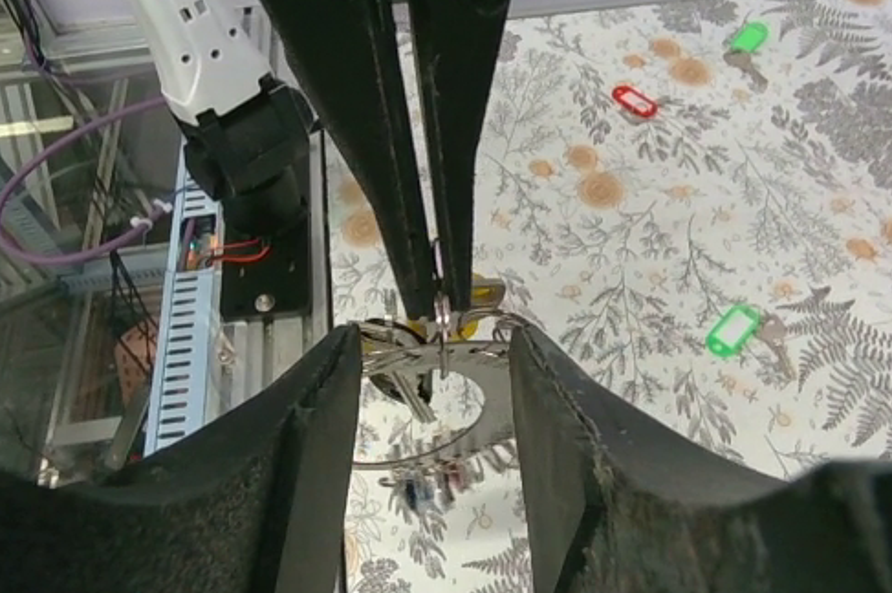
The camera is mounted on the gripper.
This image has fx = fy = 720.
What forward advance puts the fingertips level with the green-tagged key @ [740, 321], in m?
Approx. 0.218 m.
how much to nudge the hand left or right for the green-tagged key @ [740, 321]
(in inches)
Around 8.7 in to the right.
